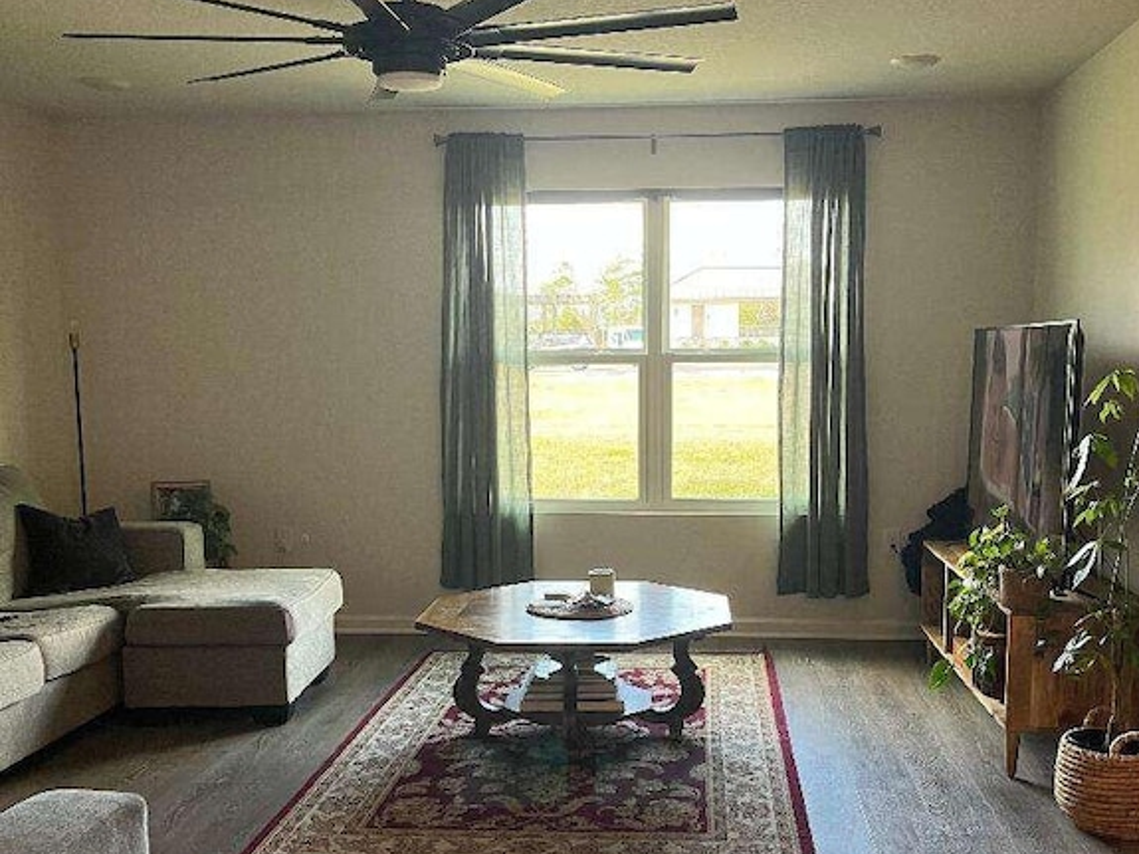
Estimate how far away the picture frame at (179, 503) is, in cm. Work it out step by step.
Endpoints: (151, 503), (216, 503)
Actual span ≈ 32.3 cm
Span in pixels = 216 − 151 = 65 px
Focal length ≈ 1190 px
Distance from the camera = focal length × actual span ÷ span in pixels = 1190 × 32.3 ÷ 65 = 591.3 cm
